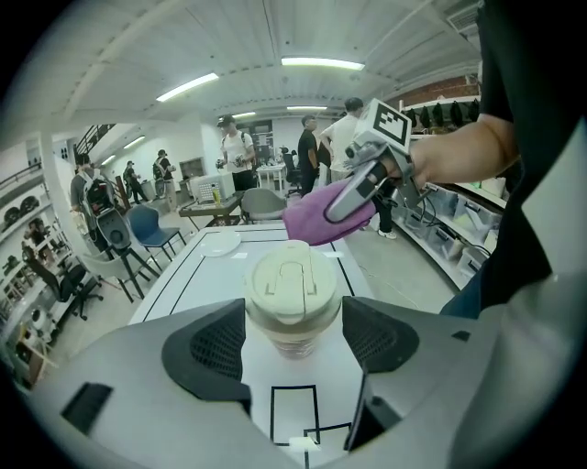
Quick one: how much further out is the spot at (176,239) than the spot at (348,290)?
Options: 1.17 m | 0.54 m | 0.80 m | 1.72 m
-> 1.72 m
Quick one: how much further out is the spot at (250,216) than the spot at (179,297)?
Options: 0.33 m | 0.65 m | 1.31 m
-> 1.31 m
Quick one: how much further out is the spot at (218,141) than the spot at (212,187)?
Options: 2.99 m | 5.97 m
-> 2.99 m
